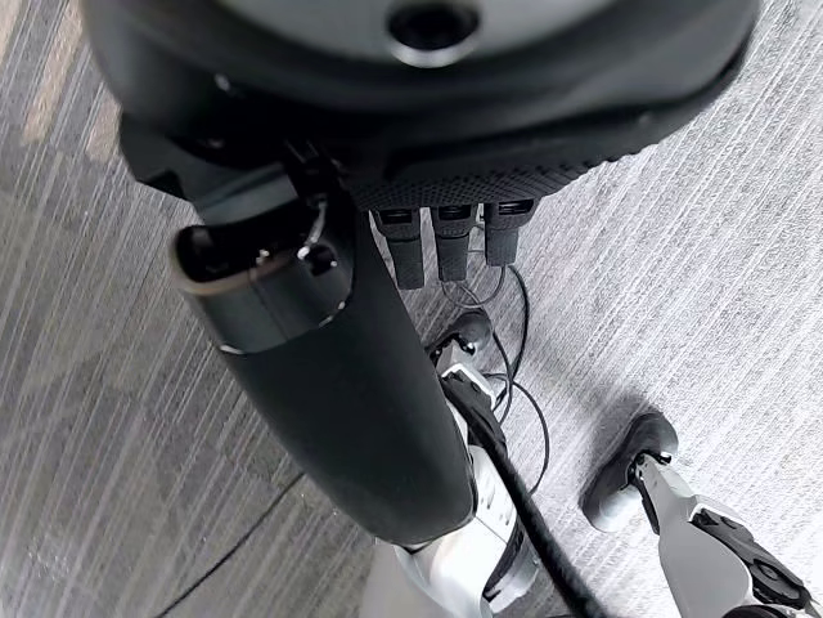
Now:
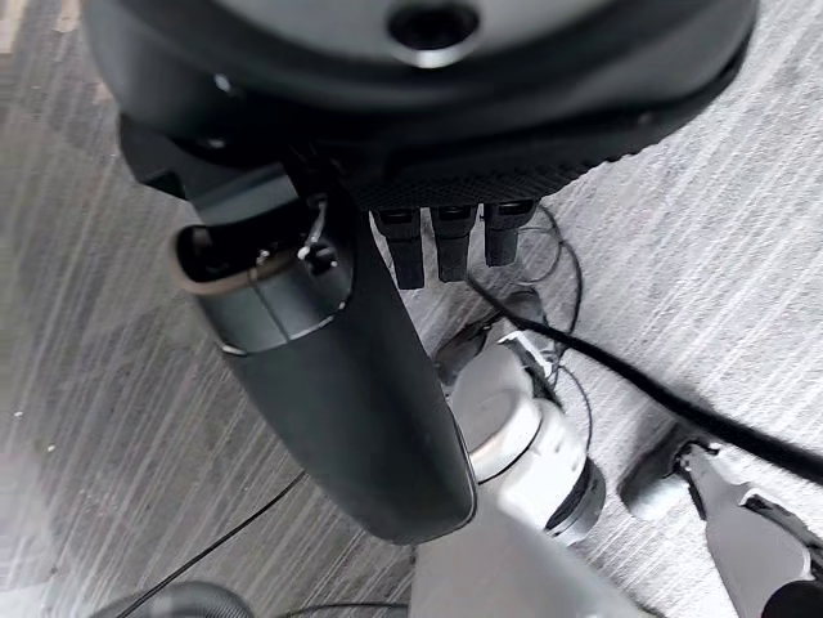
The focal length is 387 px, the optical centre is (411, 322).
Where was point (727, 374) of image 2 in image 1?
[672, 381]
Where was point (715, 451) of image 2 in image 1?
[667, 459]
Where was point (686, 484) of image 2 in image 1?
[640, 496]
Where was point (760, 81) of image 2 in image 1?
hidden
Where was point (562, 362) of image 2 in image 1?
[516, 380]
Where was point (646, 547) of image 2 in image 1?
[612, 558]
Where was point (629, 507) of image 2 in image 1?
[591, 521]
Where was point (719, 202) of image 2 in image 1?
[651, 217]
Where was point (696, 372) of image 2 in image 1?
[643, 382]
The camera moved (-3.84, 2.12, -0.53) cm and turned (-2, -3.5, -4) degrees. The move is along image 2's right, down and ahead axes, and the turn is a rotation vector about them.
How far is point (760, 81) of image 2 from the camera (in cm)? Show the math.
In image 1: hidden, so can't triangulate
Estimated depth ≈ 49.0 cm
